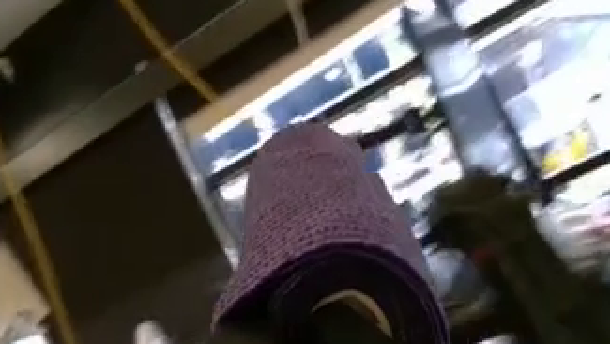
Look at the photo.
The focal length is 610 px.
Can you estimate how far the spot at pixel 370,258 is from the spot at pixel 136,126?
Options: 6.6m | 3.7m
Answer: 3.7m
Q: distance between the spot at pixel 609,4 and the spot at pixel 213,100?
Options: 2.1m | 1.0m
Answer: 2.1m
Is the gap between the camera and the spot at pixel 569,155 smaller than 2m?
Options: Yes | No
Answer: No
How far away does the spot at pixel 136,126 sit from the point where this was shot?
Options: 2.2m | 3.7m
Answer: 3.7m
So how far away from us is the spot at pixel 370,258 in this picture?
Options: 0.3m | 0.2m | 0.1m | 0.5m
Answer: 0.1m
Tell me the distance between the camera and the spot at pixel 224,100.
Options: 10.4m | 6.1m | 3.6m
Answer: 3.6m
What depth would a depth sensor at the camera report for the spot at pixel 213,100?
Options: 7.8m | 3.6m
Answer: 3.6m
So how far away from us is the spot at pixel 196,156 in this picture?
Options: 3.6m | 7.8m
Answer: 3.6m
